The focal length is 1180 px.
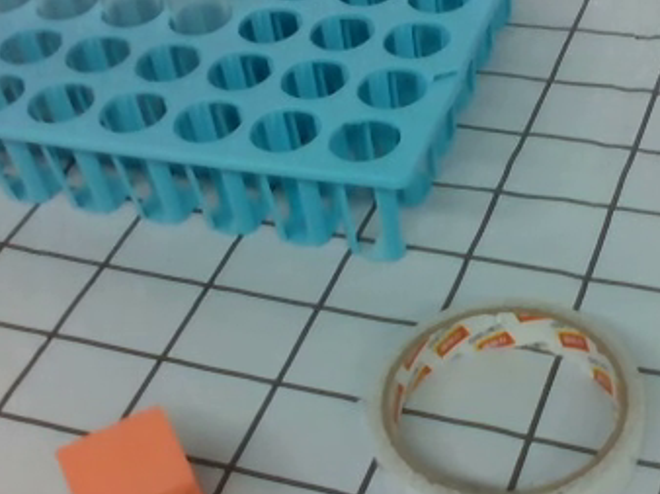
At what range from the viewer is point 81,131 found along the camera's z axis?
1.610 ft

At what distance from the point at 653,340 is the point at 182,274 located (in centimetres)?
19.0

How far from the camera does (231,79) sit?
51.4cm

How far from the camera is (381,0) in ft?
1.786

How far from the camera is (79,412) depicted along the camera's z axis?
1.447 feet

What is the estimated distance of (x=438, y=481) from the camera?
376 mm

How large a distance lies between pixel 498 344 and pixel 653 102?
0.158 meters

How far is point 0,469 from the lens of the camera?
16.81 inches

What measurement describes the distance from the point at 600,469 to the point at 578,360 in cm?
6.0

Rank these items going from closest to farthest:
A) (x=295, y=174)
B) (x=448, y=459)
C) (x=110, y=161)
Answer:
(x=448, y=459) → (x=295, y=174) → (x=110, y=161)

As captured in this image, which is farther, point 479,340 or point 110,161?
point 110,161

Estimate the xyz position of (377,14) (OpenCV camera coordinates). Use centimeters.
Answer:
(2.1, -9.8, 51.3)

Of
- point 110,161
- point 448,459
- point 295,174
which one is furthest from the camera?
point 110,161

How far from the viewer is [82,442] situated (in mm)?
380

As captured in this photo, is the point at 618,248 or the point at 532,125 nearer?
the point at 618,248

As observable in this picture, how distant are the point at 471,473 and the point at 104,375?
147mm

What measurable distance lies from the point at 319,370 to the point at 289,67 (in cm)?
13.4

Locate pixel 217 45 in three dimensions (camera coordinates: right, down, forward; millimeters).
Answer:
(-47, -84, 514)

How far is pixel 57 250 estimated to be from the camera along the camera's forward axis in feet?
1.659

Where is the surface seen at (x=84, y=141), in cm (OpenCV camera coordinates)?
(-9.7, -4.2, 48.8)

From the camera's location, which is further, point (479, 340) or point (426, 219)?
point (426, 219)

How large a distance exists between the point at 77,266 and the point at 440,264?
0.492ft

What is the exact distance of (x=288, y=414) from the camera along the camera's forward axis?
426mm
